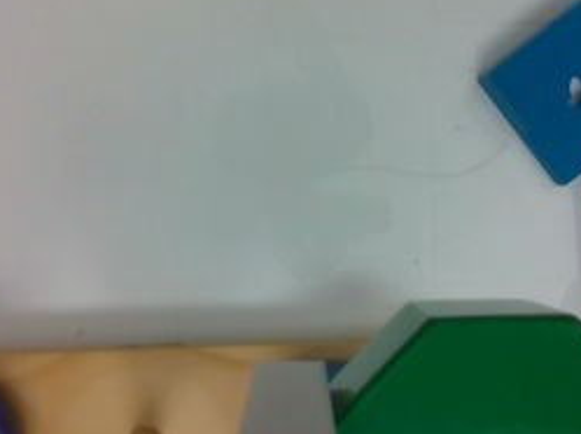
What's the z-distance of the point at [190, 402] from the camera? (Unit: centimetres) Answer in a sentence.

From where the picture was taken, the point at [190, 402] is about 34.8 cm away.

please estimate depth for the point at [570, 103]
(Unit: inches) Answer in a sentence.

The point at [570, 103] appears at a camera distance of 13.8 in.

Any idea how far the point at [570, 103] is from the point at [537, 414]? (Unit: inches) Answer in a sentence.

The Euclidean distance from the point at [570, 103] to the point at [537, 414] measures 10.7 in.

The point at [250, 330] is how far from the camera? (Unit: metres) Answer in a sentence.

The point at [250, 330] appears at a camera distance of 0.361 m.

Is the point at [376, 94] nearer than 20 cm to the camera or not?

No.

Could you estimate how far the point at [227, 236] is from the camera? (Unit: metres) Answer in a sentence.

Looking through the camera, the point at [227, 236] is about 0.357 m away.

